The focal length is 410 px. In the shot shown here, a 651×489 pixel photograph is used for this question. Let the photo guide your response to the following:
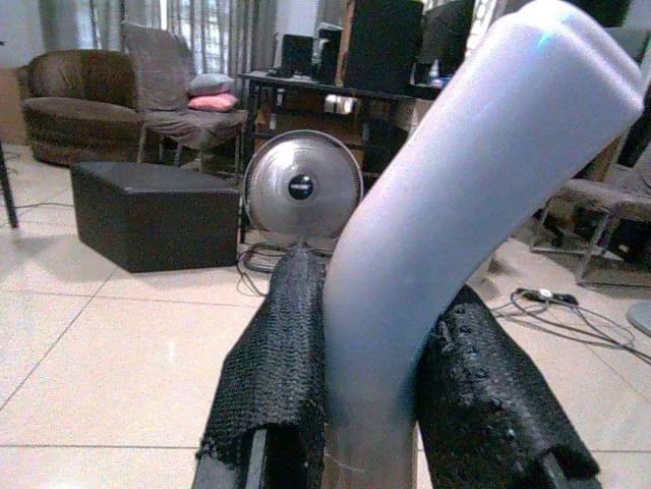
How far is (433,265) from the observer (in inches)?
2.51

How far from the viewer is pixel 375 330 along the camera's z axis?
67 mm

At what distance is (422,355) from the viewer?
0.230ft

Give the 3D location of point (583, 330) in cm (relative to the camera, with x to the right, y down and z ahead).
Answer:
(83.5, 29.0, 133.3)

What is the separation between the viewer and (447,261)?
0.064 m

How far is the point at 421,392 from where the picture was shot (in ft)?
0.233

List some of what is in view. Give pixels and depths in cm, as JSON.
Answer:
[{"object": "metal fan", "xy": [302, 185], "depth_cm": 134.8}]

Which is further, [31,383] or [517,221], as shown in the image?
[31,383]

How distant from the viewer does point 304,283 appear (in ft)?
0.248

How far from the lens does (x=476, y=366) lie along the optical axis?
2.36 inches

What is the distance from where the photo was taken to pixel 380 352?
68 mm

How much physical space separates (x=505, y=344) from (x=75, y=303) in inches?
50.03

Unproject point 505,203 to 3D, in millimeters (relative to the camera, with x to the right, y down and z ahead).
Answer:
(27, -6, 62)

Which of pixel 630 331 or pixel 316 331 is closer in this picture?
pixel 316 331

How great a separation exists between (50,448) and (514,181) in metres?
0.934

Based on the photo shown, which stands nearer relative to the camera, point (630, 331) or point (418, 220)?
point (418, 220)

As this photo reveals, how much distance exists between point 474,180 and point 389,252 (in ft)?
0.055
